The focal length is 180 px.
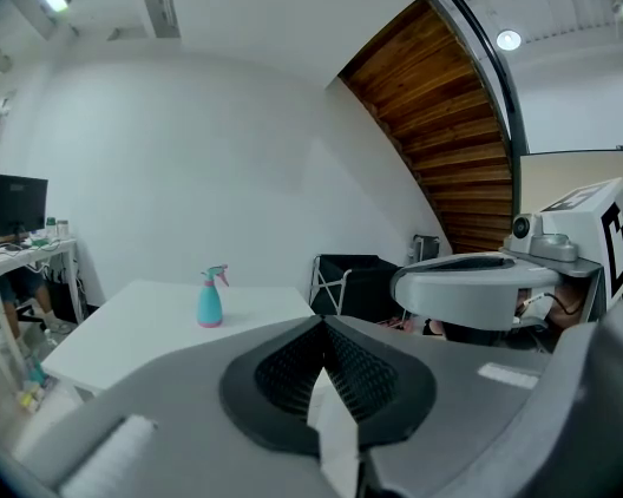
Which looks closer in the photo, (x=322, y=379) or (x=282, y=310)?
(x=322, y=379)

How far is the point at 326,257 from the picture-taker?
1.678m

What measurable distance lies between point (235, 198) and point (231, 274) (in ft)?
2.084

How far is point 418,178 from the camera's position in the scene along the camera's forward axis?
2.058 metres

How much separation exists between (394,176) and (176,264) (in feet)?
8.039

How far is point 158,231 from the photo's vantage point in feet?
3.882

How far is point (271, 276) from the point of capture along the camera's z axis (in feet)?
5.259

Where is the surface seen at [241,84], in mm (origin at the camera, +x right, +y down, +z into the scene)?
(-641, -1404, 1120)

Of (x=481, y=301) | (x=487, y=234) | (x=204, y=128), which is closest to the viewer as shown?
(x=481, y=301)

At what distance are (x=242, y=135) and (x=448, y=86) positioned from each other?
180.1 centimetres

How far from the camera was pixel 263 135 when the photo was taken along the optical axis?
51.76 inches

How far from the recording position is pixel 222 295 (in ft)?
2.402

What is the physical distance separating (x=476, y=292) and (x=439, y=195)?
2736mm

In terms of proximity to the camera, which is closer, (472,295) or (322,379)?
(472,295)

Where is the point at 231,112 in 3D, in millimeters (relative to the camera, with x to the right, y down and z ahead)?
(-684, -1110, 1168)

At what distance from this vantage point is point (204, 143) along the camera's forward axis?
1.160 metres

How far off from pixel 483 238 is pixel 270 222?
3001 mm

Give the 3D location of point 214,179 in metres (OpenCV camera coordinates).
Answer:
(-0.781, -0.532, 1.260)

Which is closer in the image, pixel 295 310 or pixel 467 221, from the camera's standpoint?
pixel 295 310

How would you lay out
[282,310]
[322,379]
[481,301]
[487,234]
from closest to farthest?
[481,301] → [322,379] → [282,310] → [487,234]

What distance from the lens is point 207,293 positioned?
0.500m

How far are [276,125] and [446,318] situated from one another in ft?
5.631

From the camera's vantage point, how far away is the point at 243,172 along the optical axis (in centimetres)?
133.1
